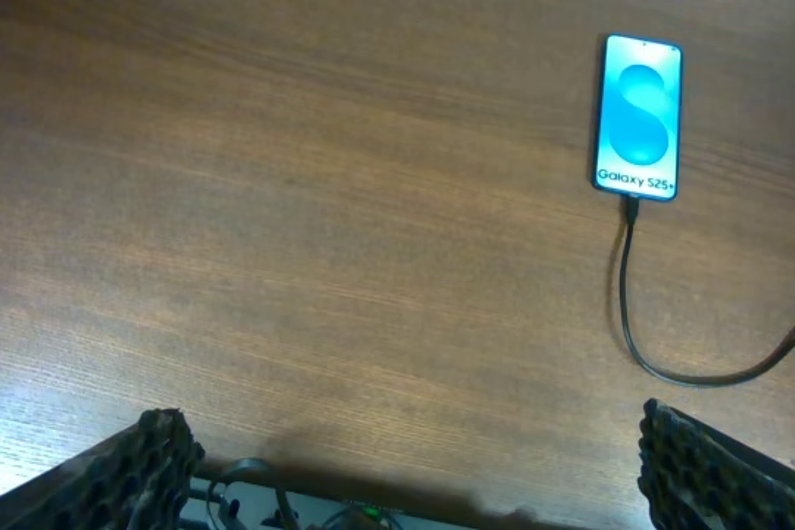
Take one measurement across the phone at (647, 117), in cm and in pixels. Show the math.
Physical size ≈ 7.3 cm
Endpoints: (600, 113), (679, 121)
Size in the image = √((679 − 600)² + (121 − 113)²) = 79 px
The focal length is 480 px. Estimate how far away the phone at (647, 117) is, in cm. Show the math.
Depth = focal length × physical size / size in the image = 480 × 7.3 / 79 = 44.4 cm
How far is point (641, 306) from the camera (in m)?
0.40
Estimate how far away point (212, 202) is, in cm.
38.5
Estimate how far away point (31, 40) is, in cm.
40.0
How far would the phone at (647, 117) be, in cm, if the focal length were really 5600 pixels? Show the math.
Depth = focal length × physical size / size in the image = 5600 × 7.3 / 79 = 517.5 cm
